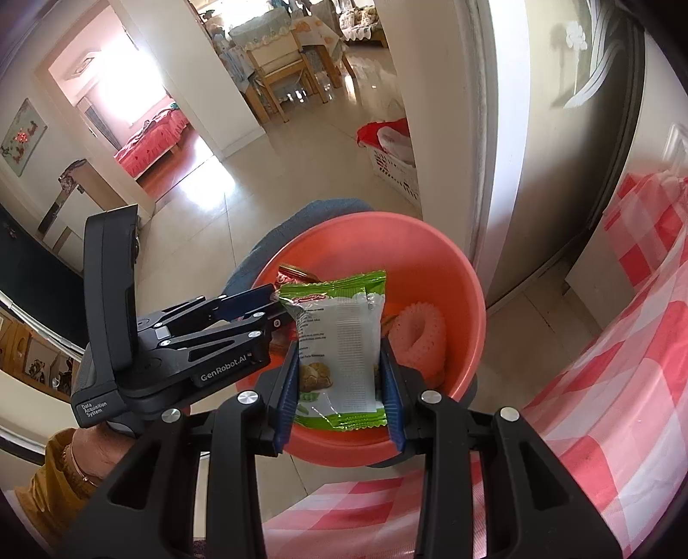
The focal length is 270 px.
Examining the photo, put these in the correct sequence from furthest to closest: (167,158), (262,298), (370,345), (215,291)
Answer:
(167,158) → (215,291) → (262,298) → (370,345)

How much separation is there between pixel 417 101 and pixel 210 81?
182.0 cm

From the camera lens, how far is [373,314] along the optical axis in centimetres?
11.2

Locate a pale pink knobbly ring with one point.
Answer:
[419, 331]

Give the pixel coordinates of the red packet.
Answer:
[293, 272]

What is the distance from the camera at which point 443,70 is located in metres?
0.186

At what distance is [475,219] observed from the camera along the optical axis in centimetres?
27.1

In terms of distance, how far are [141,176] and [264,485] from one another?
151.47 inches

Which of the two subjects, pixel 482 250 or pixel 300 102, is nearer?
pixel 482 250

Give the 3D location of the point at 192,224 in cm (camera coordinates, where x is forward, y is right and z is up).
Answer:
(142.5, -91.7, 34.9)

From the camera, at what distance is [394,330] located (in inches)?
12.17

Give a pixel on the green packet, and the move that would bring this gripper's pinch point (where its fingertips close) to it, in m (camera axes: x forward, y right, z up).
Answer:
(340,344), offset (-0.022, -0.001, 0.010)

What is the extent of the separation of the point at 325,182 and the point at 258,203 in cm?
37.1

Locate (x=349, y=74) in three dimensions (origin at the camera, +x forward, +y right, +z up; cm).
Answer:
(195.0, 8.6, 196.4)

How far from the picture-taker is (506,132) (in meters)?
0.163

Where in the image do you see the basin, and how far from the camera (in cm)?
(430, 241), 22.1 cm

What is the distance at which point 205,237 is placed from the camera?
4.218 feet

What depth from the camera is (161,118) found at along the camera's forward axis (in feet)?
8.030

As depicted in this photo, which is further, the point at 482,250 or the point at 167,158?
the point at 167,158

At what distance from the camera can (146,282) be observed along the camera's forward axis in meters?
1.313

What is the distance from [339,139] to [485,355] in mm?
1321
